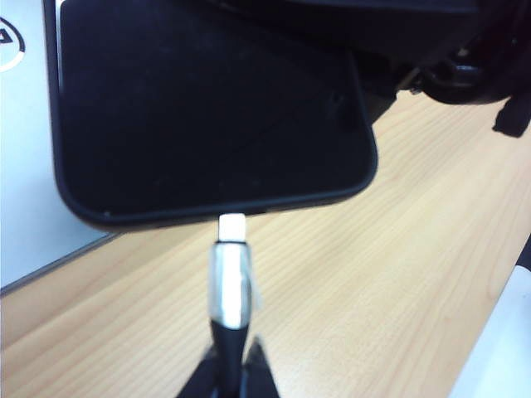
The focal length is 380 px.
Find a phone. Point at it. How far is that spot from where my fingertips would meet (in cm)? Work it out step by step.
Where the fingertips would meet: pixel (235, 350), depth ≈ 9.5 cm
Phone: pixel (208, 103), depth ≈ 9.1 cm
Forward = object depth - fingertip depth = 9.1 - 9.5 = -0.4 cm
Right of the fingertips ≈ -0.6 cm
Down from the fingertips ≈ -6.1 cm
Straight-line distance = √(forward² + right² + down²) = √((-0.4)² + (-0.6)² + (-6.1)²) = 6.1 cm
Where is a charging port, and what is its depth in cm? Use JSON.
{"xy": [233, 209], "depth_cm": 8.6}
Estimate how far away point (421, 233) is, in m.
0.308
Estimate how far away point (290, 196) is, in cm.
9.0
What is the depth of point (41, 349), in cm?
15.6
